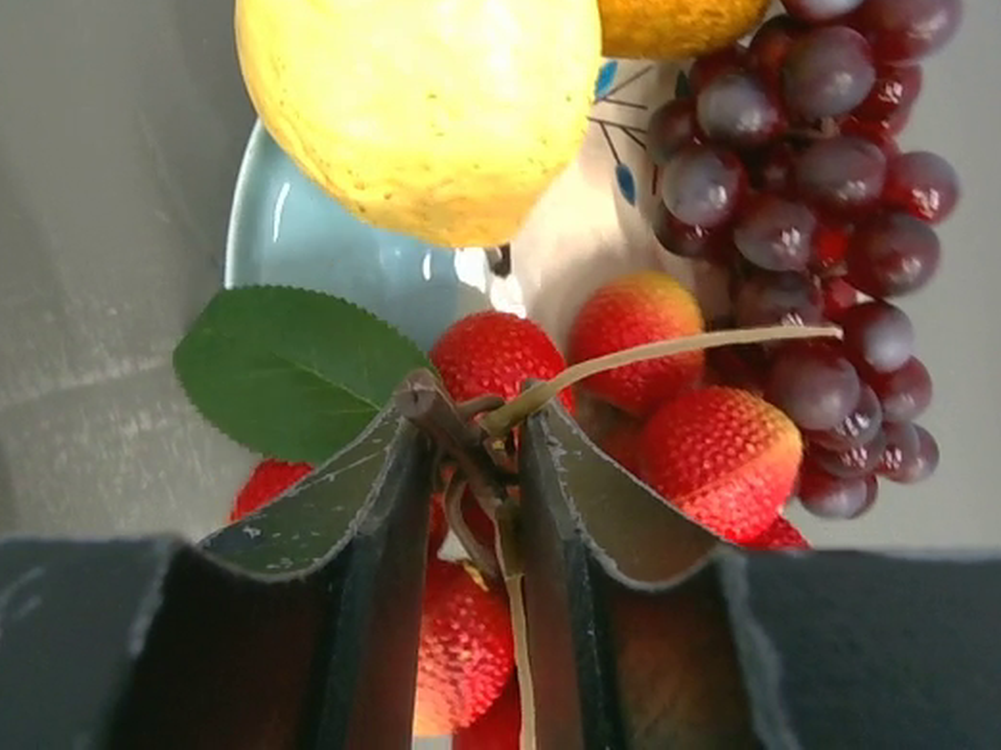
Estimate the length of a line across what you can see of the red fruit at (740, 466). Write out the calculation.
Physical size ≈ 3.7 cm
Opposite edges: (656, 413), (788, 497)
Apparent size = sqrt((788 - 656)^2 + (497 - 413)^2) = 156 px
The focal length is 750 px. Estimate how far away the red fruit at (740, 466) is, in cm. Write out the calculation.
Distance = focal length * physical size / apparent size = 750 * 3.7 / 156 = 17.8 cm
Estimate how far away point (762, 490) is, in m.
0.175
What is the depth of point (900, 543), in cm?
29.5
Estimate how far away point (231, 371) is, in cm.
18.2
